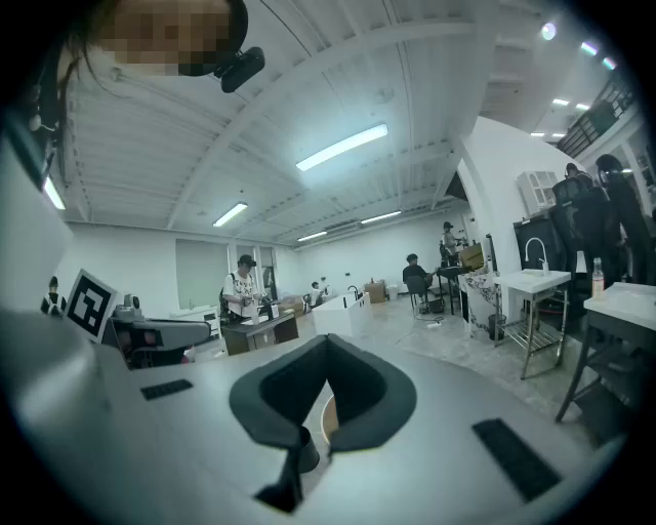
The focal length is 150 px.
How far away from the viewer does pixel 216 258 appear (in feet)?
12.393

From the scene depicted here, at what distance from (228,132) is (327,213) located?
3.146 meters

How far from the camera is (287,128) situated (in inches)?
56.53

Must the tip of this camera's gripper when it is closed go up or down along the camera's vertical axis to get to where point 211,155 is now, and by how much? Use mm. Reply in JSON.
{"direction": "up", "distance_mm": 1270}

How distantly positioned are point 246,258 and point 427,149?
10.322 feet

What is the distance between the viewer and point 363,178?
239.9 cm

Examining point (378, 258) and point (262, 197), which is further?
point (378, 258)

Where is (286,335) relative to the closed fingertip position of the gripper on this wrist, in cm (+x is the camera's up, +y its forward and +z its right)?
(-94.1, 179.6, -54.3)

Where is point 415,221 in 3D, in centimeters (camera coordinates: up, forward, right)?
(122.3, 441.6, 275.1)

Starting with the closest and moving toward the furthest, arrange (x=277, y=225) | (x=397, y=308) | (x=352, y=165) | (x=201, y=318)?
(x=352, y=165), (x=201, y=318), (x=397, y=308), (x=277, y=225)

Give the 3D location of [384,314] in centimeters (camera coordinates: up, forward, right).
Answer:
(-119.7, 325.7, 127.4)

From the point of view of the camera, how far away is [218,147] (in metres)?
1.264

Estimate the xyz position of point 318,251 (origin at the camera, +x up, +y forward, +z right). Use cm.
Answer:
(34.2, 573.9, -36.2)

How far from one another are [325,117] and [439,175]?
8.484 ft

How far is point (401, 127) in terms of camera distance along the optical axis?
5.080ft

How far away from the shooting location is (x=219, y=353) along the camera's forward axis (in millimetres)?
2186

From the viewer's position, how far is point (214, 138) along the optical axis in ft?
4.169

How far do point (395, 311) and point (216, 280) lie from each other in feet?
15.149

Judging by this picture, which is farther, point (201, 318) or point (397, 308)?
point (397, 308)

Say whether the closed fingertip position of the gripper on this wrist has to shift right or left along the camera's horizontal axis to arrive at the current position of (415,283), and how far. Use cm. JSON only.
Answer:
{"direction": "right", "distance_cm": 181.7}

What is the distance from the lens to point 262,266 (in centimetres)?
490.2

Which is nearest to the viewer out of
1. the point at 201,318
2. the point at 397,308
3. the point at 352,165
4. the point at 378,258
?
the point at 352,165

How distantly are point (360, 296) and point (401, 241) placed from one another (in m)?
2.686

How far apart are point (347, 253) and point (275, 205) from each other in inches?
116.06

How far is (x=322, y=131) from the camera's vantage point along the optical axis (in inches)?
61.65

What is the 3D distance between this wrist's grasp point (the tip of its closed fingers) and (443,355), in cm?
200.9
